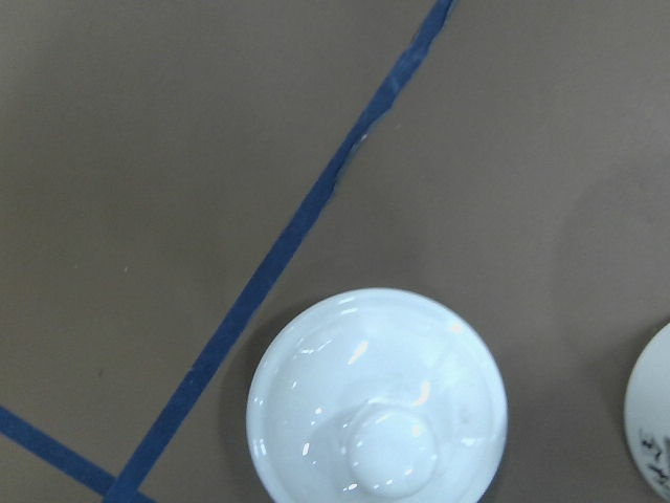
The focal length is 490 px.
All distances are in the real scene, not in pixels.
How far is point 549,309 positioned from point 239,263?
140 mm

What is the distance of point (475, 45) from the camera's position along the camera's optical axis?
0.220 metres

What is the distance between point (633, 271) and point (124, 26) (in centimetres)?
25.4

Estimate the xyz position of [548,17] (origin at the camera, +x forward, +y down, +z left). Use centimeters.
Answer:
(22.2, -10.8, -9.7)

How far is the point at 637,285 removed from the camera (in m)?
0.221

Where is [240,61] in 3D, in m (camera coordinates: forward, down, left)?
(0.216, -0.085, 0.042)

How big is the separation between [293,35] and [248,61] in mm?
23

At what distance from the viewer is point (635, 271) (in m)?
0.222

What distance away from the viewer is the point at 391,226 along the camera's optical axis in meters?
0.217

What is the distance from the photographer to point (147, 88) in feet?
0.703

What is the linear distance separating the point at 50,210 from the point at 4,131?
0.132ft

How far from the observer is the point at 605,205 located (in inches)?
8.72

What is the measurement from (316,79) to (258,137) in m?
0.037

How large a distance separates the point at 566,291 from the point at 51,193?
0.765ft

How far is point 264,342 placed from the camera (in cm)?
21.4

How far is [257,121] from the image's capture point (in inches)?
8.48

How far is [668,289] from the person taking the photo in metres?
0.222

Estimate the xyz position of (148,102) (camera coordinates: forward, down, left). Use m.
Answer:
(0.214, -0.067, 0.082)
